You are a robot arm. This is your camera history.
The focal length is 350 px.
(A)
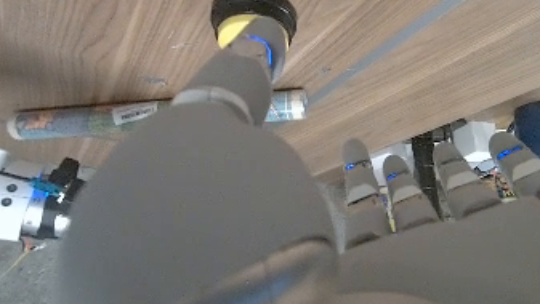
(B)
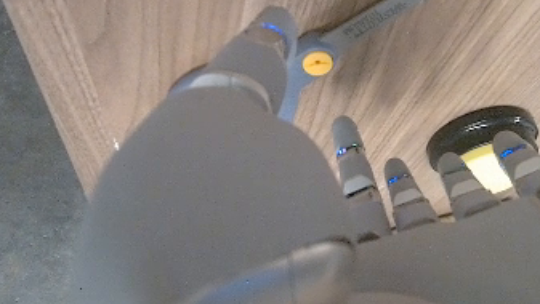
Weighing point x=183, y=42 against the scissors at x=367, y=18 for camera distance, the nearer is the scissors at x=367, y=18.
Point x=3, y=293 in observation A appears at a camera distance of 781mm.
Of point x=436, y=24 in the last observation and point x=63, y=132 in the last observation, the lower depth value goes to point x=436, y=24 in the last observation.
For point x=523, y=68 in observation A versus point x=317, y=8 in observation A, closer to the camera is point x=317, y=8 in observation A.
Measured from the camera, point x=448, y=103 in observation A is 532mm away.
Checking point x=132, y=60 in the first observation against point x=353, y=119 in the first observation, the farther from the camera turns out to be point x=353, y=119 in the first observation.
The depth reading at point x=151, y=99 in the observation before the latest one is 564mm.
